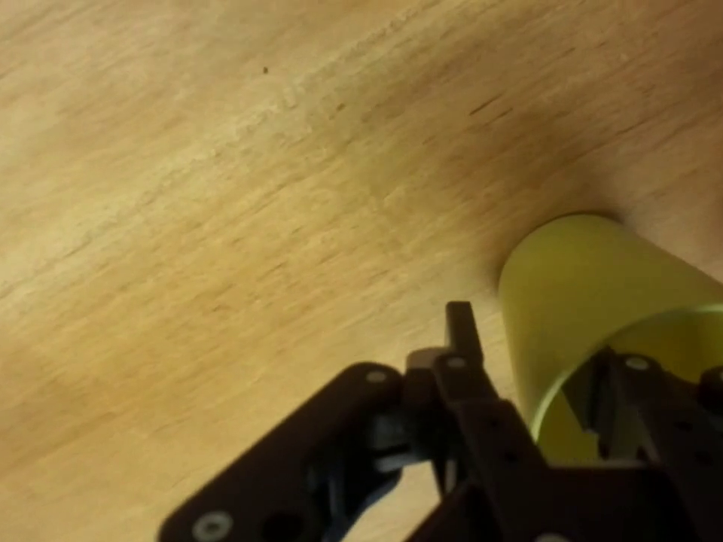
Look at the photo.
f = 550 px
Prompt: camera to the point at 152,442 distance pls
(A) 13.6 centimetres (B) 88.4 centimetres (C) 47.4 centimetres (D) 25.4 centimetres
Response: (D) 25.4 centimetres

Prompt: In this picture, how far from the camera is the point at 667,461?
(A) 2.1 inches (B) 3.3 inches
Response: (B) 3.3 inches

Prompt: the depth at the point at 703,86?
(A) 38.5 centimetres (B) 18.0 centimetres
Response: (B) 18.0 centimetres

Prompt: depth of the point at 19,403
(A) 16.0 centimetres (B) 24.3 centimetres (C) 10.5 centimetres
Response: (B) 24.3 centimetres

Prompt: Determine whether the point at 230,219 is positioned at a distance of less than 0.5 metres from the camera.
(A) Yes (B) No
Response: (A) Yes

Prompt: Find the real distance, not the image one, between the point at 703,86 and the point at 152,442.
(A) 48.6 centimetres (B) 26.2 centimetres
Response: (B) 26.2 centimetres

